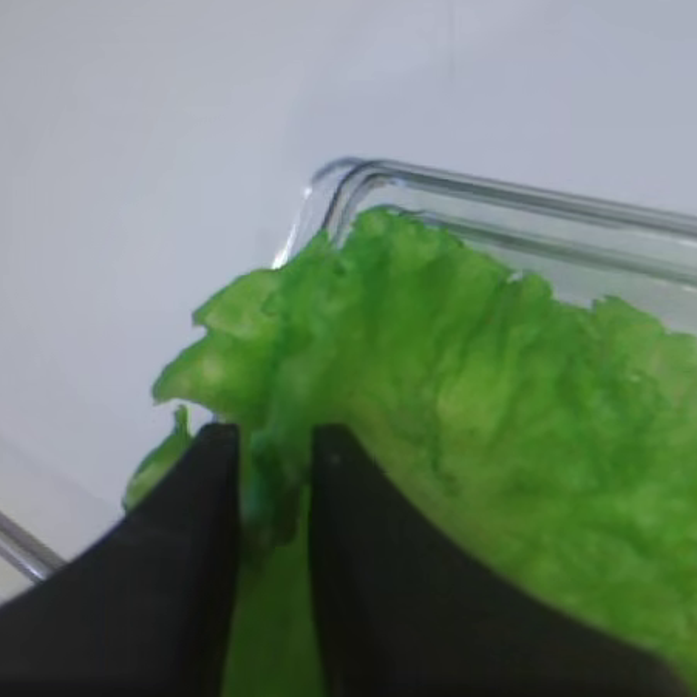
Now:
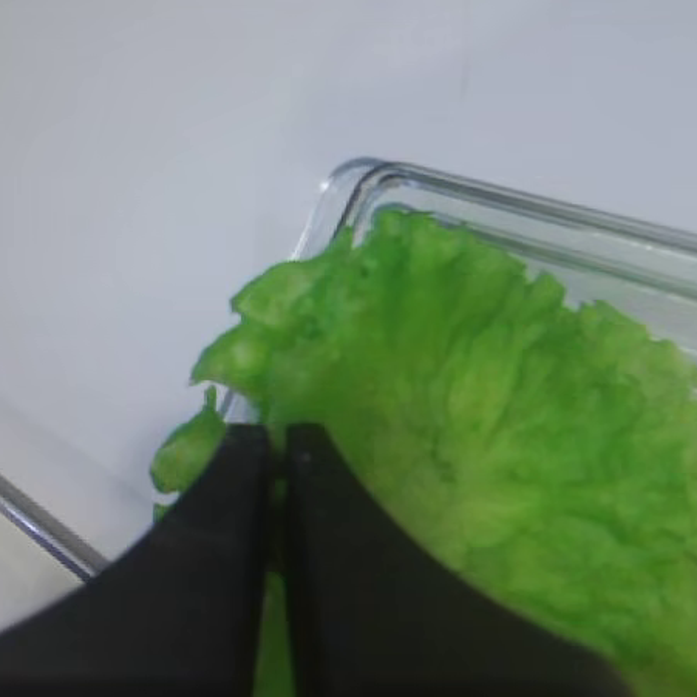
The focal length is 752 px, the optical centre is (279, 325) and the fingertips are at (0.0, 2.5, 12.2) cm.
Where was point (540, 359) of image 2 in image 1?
[543, 360]
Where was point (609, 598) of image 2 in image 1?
[630, 618]
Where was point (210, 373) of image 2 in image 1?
[176, 390]
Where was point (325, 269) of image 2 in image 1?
[300, 276]
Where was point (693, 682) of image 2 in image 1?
out of view
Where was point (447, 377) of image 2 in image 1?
[436, 382]
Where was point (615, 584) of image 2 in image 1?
[636, 602]
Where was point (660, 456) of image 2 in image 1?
[680, 459]
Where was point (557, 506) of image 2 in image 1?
[570, 516]
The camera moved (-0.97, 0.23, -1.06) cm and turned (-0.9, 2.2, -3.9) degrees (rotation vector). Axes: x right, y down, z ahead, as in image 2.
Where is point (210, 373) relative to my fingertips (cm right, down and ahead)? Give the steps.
Match in image 1: (176, 390)
Lens distortion: small
With the camera's turn undone = (176, 390) rotated by (0.9, -2.2, 3.9) degrees = (143, 370)
Shift in x = 143 - 210 = -67 px
Pixels from centre = 143 - 279 = -136 px
Depth = (focal length * move right - pixels from centre * move ahead) / shift = (752 * (-0.97) - (-136) * (-1.06)) / (-67) = (-729.44 - 144.16) / (-67) = -873.6 / (-67) = 13.0 cm
Right of the camera = (x - centre x) * depth / focal length = (210 - 279) * 13.0 / 752 = -1.2 cm
Down from the camera = (y - centre y) * depth / focal length = (373 - 325) * 13.0 / 752 = 0.8 cm
Offset = (right, down, depth) - fingertips = (-1.2, 0.8, 13.0) - (0.0, 2.5, 12.2) = (-1.2, -1.7, 0.8) cm
If I closed now, would that point be between the fingertips? maybe
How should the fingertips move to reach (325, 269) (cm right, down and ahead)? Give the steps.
Match in image 1: (300, 276)
Lens distortion: small
With the camera's turn undone = (300, 276) rotated by (0.9, -2.2, 3.9) degrees = (275, 265)
Shift in x = 275 - 325 = -50 px
Pixels from centre = 275 - 279 = -4 px
Depth = (focal length * move right - pixels from centre * move ahead) / shift = (752 * (-0.97) - (-4) * (-1.06)) / (-50) = (-729.44 - 4.24) / (-50) = -733.68 / (-50) = 14.7 cm
Right of the camera = (x - centre x) * depth / focal length = (325 - 279) * 14.7 / 752 = 0.9 cm
Down from the camera = (y - centre y) * depth / focal length = (269 - 325) * 14.7 / 752 = -1.1 cm
Offset = (right, down, depth) - fingertips = (0.9, -1.1, 14.7) - (0.0, 2.5, 12.2) = (0.9, -3.6, 2.5) cm
If I closed now, would that point be between the fingertips? no
